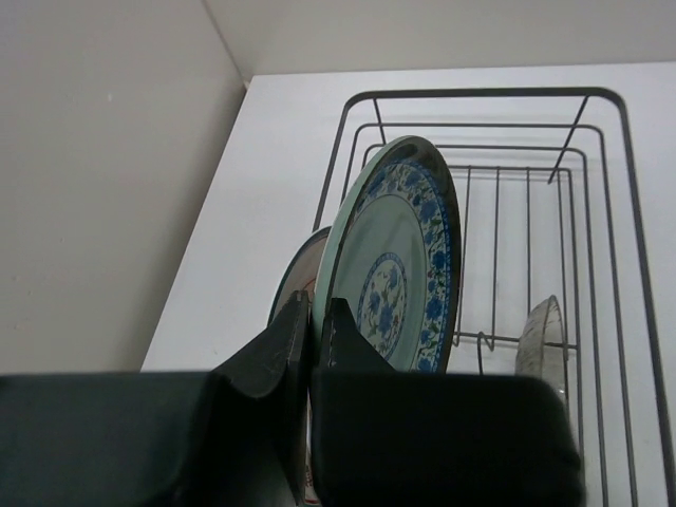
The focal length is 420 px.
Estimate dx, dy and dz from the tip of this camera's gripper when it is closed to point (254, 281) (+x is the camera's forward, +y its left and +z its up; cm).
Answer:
(32.8, 9.0, -1.1)

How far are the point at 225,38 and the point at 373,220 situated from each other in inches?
21.32

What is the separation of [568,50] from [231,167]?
0.453 metres

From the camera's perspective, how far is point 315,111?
0.578 m

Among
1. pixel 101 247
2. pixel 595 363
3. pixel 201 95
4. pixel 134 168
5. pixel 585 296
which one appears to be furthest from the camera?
pixel 201 95

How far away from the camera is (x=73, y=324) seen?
39.7 cm

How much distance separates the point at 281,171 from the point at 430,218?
364 mm

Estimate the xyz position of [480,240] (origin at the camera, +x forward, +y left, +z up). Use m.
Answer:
(0.441, -0.151, 0.018)

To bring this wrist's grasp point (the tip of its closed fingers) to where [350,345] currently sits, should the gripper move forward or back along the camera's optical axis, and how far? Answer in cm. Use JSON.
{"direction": "back", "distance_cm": 5.5}

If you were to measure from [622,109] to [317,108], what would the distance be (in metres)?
0.365

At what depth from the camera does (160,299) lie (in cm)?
50.4

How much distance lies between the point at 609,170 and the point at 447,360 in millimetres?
352

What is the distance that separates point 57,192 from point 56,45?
0.413ft

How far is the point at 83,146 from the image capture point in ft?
1.282

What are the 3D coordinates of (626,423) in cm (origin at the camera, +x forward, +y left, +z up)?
(34.0, -24.0, -13.8)

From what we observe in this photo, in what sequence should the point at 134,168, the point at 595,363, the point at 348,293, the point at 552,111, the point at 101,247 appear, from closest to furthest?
the point at 348,293, the point at 595,363, the point at 101,247, the point at 134,168, the point at 552,111

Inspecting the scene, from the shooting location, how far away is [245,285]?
477 mm

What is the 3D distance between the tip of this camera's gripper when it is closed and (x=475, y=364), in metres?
0.286

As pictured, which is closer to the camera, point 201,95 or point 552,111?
point 552,111

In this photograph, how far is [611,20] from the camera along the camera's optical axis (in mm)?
464

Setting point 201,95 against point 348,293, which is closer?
point 348,293

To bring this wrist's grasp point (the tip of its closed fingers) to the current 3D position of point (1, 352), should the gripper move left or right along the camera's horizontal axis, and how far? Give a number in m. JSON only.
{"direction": "left", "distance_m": 0.268}

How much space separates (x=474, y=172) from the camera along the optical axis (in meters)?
0.480

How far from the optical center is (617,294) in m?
0.386

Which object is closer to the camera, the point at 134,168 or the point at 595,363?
the point at 595,363

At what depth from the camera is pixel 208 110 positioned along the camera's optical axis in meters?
0.577

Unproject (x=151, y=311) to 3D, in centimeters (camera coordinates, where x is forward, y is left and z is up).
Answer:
(49.4, 22.3, -6.4)
